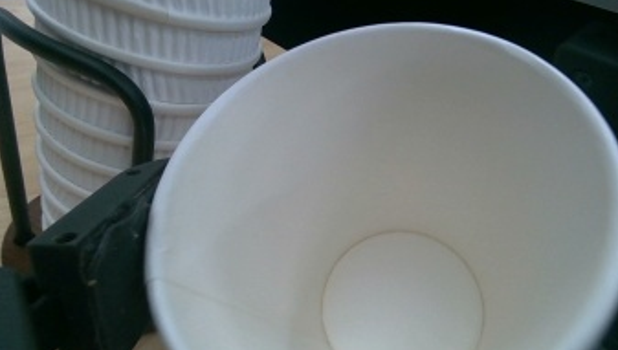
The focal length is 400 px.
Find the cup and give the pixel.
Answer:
[400, 220]

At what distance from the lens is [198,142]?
8.9 cm

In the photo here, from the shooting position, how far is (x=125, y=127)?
0.447 feet

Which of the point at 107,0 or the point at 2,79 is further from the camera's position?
the point at 2,79

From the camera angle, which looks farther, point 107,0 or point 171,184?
point 107,0

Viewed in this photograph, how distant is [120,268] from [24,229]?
15.5 centimetres

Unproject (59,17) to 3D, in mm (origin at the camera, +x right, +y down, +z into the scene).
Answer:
(-73, -46, 121)

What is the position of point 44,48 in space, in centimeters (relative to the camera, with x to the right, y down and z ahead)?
(-7.7, -3.7, 12.0)

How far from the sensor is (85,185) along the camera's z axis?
0.153m

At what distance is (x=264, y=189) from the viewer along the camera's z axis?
0.102 m

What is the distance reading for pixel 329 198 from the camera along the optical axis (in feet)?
0.374

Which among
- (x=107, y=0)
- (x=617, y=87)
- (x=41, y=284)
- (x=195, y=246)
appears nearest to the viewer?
(x=41, y=284)

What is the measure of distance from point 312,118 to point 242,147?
0.019 m

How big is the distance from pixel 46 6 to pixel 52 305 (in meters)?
0.097

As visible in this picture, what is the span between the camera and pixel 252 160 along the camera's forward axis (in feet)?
0.323

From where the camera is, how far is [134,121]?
0.417 ft

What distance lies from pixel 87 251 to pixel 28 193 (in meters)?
0.211

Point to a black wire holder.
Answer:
(4,103)

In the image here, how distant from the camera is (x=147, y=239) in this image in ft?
0.264
